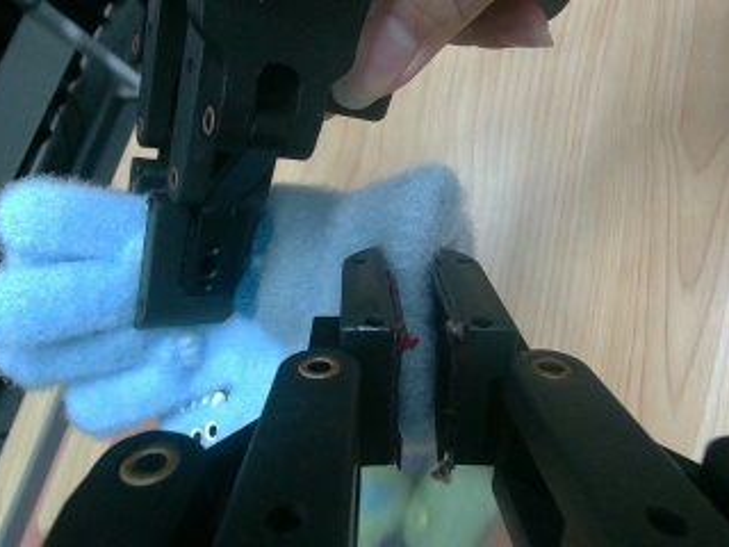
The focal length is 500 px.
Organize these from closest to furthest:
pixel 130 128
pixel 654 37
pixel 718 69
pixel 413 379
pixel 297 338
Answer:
pixel 413 379, pixel 297 338, pixel 718 69, pixel 654 37, pixel 130 128

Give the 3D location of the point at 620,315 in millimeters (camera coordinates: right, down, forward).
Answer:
(118, 19, 228)

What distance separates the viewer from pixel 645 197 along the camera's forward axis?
241mm

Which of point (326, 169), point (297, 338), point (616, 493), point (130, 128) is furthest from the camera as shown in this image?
point (130, 128)

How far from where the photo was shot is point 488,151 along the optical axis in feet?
0.951

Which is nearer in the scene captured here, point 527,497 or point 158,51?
point 527,497

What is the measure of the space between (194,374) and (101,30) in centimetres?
224.9

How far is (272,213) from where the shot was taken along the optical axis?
139mm

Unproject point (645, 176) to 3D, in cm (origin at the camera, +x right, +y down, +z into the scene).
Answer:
(13.9, -4.8, 24.4)

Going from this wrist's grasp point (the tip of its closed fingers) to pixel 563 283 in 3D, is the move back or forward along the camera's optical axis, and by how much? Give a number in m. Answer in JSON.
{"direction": "forward", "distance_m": 0.132}

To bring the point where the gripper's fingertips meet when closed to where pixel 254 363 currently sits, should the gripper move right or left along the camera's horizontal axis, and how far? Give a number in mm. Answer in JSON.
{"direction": "left", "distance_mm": 37}

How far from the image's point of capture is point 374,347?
0.251 feet

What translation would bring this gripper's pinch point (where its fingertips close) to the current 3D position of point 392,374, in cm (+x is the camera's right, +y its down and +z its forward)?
(-0.4, 0.8, -3.6)

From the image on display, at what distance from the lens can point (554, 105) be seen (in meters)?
0.280

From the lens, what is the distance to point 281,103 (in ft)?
0.302

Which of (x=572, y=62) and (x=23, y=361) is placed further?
(x=572, y=62)

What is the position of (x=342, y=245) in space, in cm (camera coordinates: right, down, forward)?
(-0.5, -0.7, 12.2)

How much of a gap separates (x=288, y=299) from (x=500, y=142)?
0.211 meters

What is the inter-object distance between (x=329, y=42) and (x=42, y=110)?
1.769m

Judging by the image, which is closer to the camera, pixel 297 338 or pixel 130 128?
pixel 297 338

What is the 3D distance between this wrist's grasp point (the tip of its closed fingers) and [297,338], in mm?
26

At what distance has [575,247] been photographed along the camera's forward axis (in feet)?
0.815

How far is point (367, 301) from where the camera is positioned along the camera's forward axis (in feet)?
0.276

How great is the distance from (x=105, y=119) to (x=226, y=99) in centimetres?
205.4

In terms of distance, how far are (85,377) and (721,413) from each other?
0.232 meters

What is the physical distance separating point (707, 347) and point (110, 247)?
229 millimetres

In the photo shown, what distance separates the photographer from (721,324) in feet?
0.686
